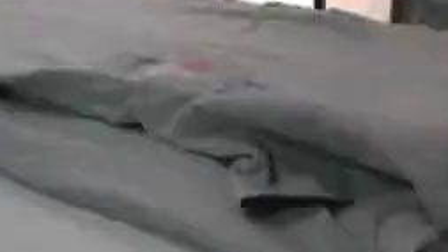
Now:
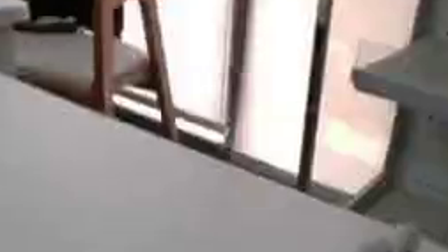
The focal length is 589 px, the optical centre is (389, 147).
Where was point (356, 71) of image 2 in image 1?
out of view
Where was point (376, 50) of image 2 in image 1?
out of view
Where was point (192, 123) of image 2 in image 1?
hidden
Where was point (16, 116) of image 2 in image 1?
out of view
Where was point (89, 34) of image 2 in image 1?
out of view
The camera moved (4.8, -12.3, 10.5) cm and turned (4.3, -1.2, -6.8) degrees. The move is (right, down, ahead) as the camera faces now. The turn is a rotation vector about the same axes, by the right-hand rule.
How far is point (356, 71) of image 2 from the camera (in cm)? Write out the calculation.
Same point in image 1: out of view, so can't triangulate
Depth ≈ 102.9 cm
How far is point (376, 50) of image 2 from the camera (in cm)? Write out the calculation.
Same point in image 1: out of view, so can't triangulate
Depth ≈ 113.5 cm
